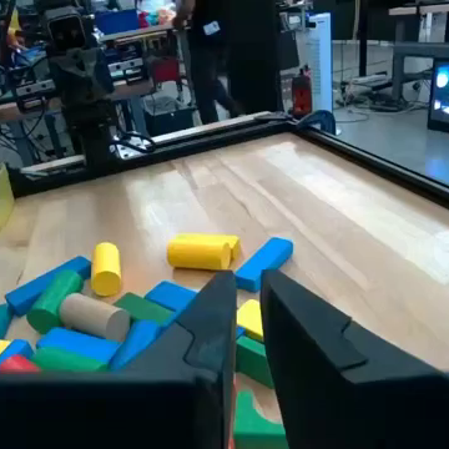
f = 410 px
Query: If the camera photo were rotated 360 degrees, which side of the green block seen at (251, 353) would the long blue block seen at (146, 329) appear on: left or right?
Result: left
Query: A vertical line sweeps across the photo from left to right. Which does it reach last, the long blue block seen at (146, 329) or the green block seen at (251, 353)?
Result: the green block
